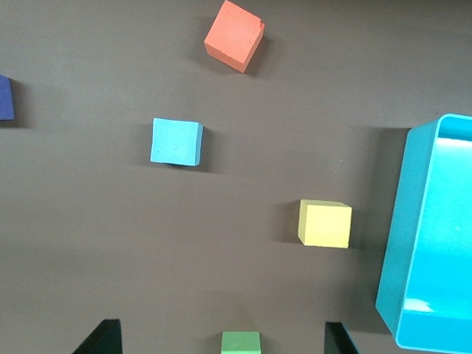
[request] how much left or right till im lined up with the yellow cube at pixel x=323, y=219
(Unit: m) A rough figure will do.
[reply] right by 0.12 m
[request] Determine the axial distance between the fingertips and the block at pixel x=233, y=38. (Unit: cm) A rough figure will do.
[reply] 33 cm
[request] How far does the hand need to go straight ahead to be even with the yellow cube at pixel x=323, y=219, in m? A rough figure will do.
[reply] 0.32 m
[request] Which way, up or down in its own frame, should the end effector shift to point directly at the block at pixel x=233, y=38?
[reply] up
